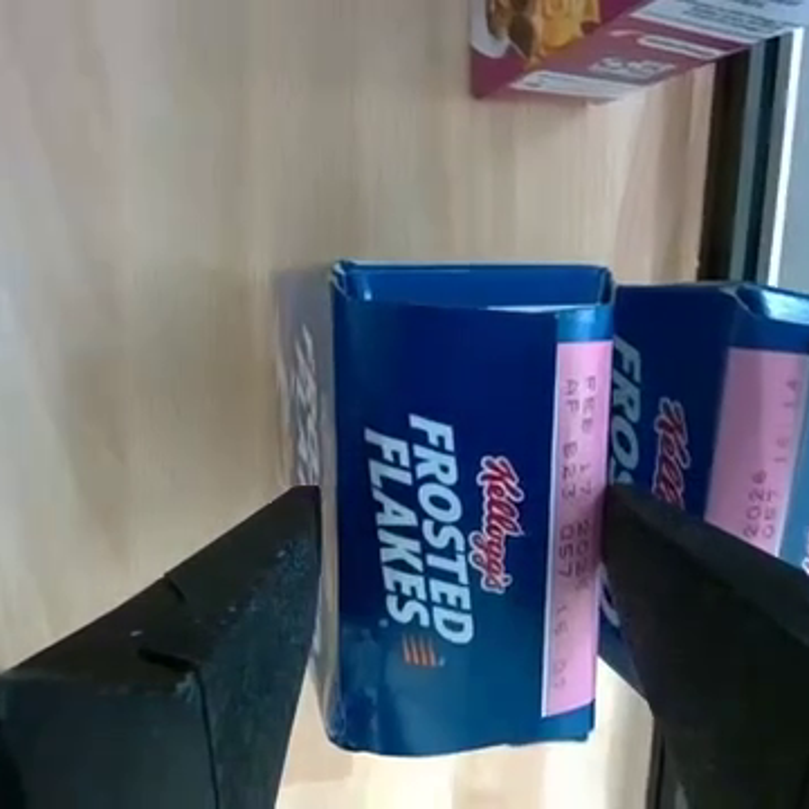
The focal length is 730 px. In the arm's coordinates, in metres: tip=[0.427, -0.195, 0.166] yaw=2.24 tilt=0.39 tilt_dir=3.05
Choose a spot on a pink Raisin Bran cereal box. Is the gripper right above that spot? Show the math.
Pink Raisin Bran cereal box: pixel (567, 48)
Where the gripper would land: (481, 522)
Gap right in the image ≈ 0.040 m
Gap up in the image ≈ 0.093 m
Image right, in the arm's axes = (cos(yaw), sin(yaw)) = (cos(2.24), sin(2.24)) = (-0.620, 0.784)
Image up, in the arm's axes = (-sin(yaw), cos(yaw)) = (-0.784, -0.620)
Move = gap right × image right + gap up × image up = 0.040 × (-0.620, 0.784) + 0.093 × (-0.784, -0.620) = (-0.098, -0.026) m
New position = tip + move = (0.427, -0.195) + (-0.098, -0.026) = (0.329, -0.221) m
Length of the move = √((-0.098)² + (-0.026)²) = 0.101 m
Lined up (within 0.02 m)? 0.101 ≥ 0.02, so no
